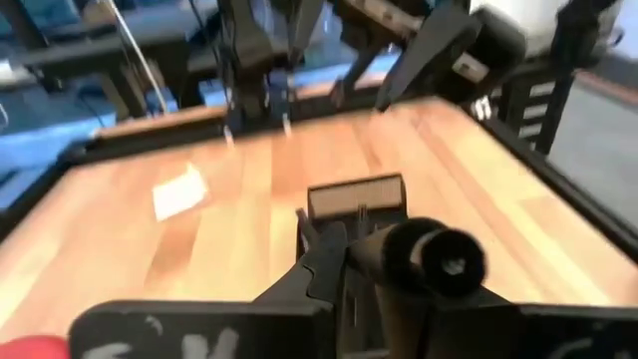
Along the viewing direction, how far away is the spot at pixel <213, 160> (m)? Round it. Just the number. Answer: 0.55
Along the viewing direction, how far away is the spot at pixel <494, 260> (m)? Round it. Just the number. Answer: 0.31
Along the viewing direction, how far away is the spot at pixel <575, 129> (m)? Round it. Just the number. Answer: 1.83
